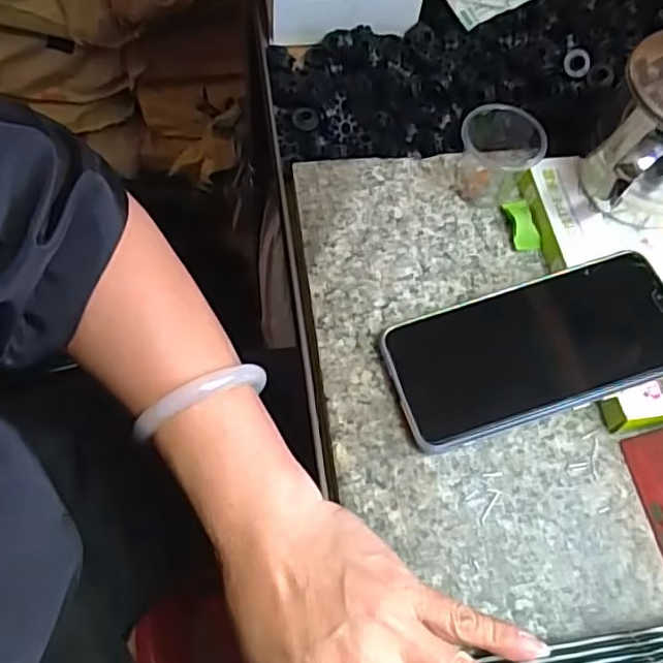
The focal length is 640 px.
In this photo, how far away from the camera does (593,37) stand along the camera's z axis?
0.463m

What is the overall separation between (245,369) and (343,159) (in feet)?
0.599

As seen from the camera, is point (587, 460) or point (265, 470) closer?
point (265, 470)

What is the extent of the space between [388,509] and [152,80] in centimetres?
107.5

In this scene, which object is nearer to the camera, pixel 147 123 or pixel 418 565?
pixel 418 565

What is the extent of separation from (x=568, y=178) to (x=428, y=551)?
247mm

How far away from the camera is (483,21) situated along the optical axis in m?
0.472

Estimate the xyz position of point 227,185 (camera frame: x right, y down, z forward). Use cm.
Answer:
(-20.3, -28.5, 124.3)

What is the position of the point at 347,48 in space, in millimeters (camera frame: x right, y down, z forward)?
(12, -208, 467)

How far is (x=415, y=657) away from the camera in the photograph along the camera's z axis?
0.264 metres

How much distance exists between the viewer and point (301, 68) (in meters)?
0.474

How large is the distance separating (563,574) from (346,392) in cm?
14.0

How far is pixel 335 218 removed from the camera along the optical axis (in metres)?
0.399

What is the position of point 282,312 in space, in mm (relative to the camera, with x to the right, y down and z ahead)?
(-65, -25, 838)

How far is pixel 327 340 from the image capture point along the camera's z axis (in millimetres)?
360

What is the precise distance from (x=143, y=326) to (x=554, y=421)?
0.221 m

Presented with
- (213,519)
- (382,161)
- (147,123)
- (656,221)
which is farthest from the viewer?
(147,123)

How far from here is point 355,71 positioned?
0.456 meters

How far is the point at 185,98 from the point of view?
1224mm

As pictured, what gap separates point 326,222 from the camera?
39.6 centimetres

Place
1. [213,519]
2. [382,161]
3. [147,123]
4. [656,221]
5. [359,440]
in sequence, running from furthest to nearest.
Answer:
[147,123] → [382,161] → [656,221] → [359,440] → [213,519]

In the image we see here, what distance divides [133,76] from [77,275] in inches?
39.03
